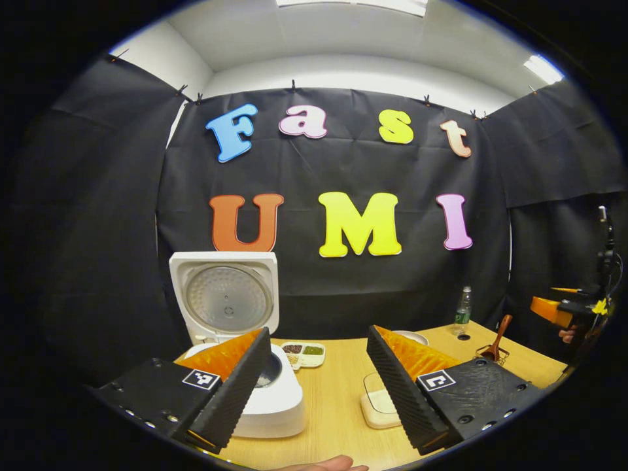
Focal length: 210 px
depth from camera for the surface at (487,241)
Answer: It's about 72.7 centimetres away.
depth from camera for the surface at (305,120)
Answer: It's about 81.2 centimetres away.
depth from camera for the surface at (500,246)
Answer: It's about 71.3 centimetres away.
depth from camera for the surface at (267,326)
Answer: It's about 40.9 centimetres away.
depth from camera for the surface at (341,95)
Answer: It's about 80.7 centimetres away.
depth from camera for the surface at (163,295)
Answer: It's about 67.6 centimetres away.
